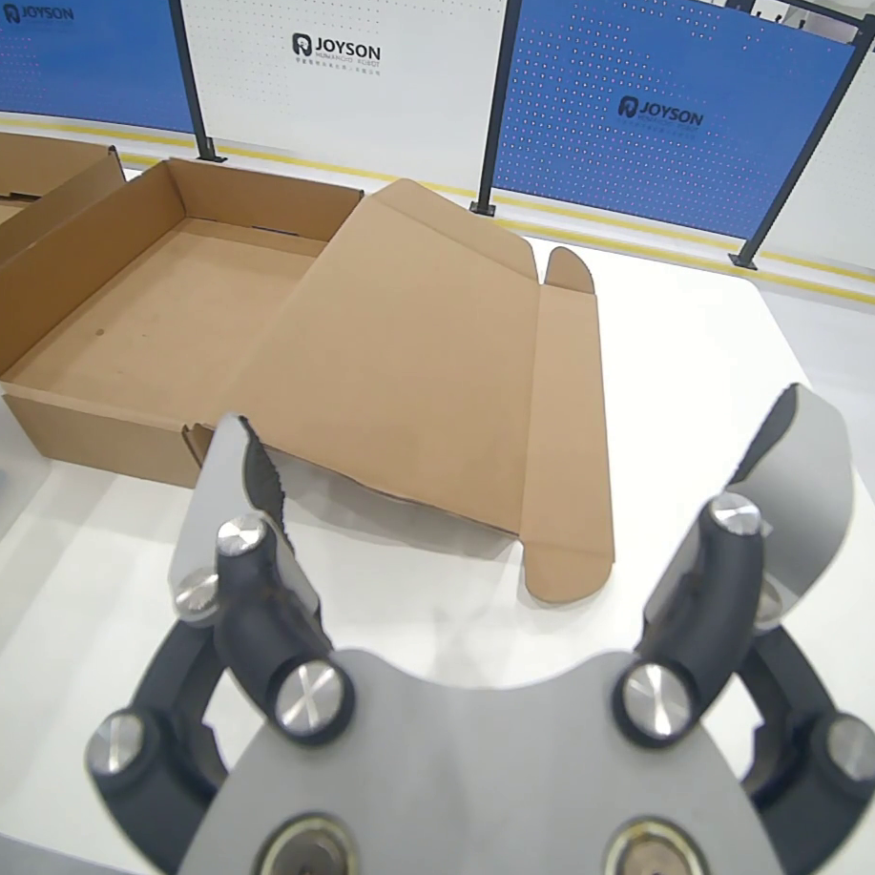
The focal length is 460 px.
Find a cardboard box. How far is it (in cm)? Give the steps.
Position in the image: (410, 357)
Opposite edges: (16, 256), (604, 428)
Size in the image = √((604 - 16)² + (428 - 256)²) = 613 px
Actual size ≈ 48.5 cm
Depth = focal length × actual size / size in the image = 460 × 48.5 / 613 = 36.4 cm
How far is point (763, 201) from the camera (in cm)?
232.6
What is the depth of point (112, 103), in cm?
222.3
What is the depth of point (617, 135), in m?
2.175
